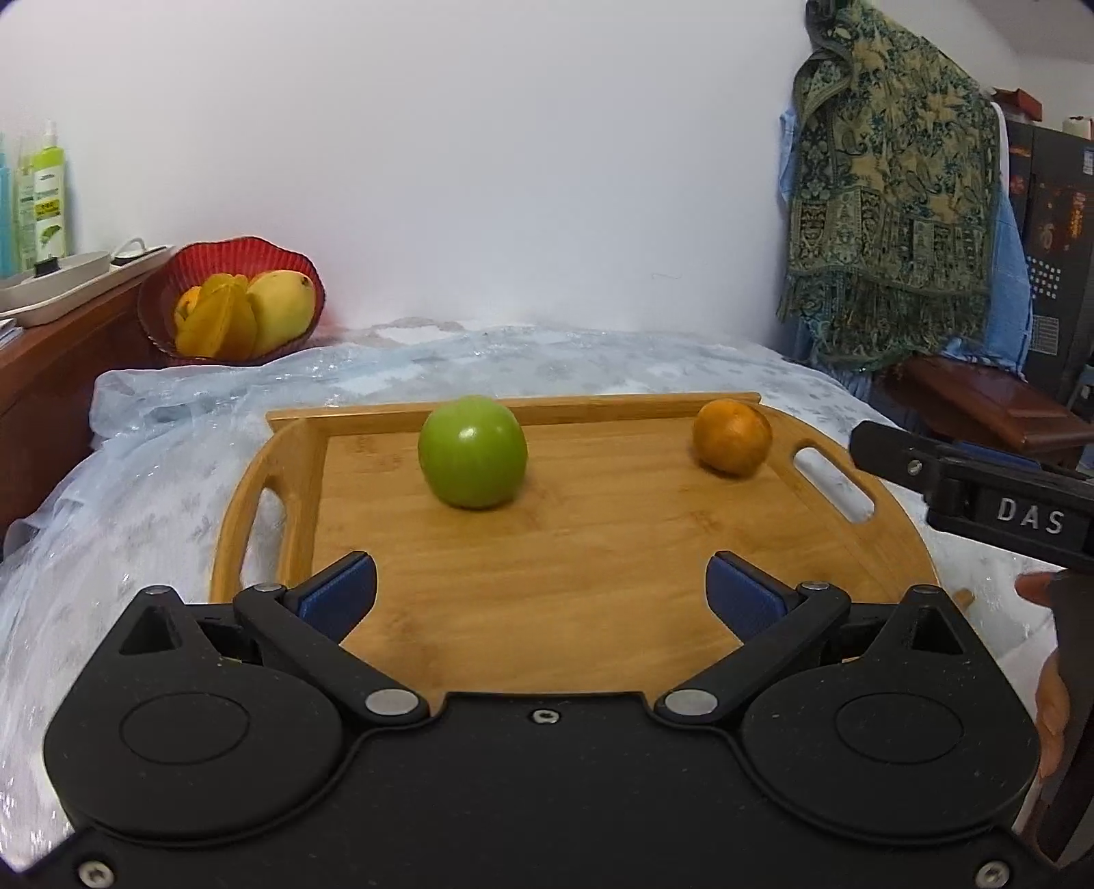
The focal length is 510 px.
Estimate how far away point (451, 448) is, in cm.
25.5
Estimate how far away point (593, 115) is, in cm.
60.6
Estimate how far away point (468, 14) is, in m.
0.498
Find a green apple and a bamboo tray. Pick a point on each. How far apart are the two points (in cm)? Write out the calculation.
Green apple: pixel (472, 448), depth ~ 25.5 cm
Bamboo tray: pixel (571, 587), depth ~ 23.5 cm
Difference in the image plane ~ 8.2 cm
Depth difference = 25.5 - 23.5 = 2.0 cm
Distance = sqrt(difference in the image plane**2 + depth difference**2) = sqrt(8.2**2 + 2.0**2) = 8.4 cm
